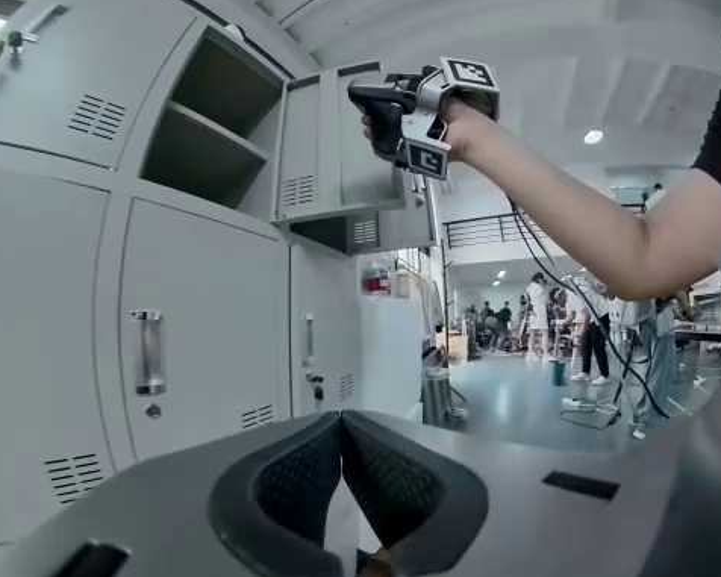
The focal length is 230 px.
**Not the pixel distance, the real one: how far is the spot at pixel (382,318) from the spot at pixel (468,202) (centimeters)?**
approx. 635 cm

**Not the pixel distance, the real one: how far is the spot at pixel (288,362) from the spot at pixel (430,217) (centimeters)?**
approx. 53 cm

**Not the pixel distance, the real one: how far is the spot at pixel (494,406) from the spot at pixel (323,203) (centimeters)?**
approx. 257 cm

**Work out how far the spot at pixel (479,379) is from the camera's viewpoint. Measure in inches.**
approx. 117 in

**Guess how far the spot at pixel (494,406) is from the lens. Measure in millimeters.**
approx. 2032 mm

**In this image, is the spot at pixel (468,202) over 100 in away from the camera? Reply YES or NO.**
YES

